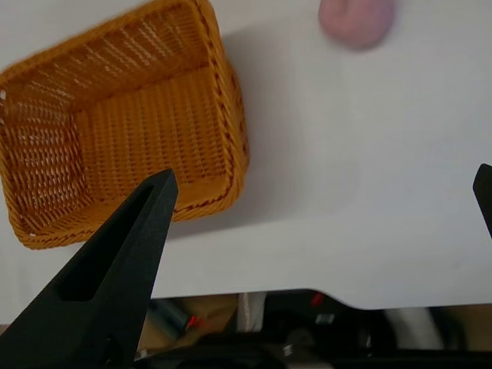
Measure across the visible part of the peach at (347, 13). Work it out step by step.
Real size ≈ 7.3 cm
Endpoints: (318, 13), (395, 13)
Size in pixels = 395 - 318 = 77 px
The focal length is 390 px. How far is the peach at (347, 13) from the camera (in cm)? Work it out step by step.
Distance from the camera = focal length · real size / size in pixels = 390 · 7.3 / 77 = 37.0 cm
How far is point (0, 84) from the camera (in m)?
0.420
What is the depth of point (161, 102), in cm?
46.6
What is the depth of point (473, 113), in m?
0.351
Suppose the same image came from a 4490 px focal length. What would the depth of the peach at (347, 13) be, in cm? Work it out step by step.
Distance from the camera = focal length · real size / size in pixels = 4490 · 7.3 / 77 = 425.7 cm
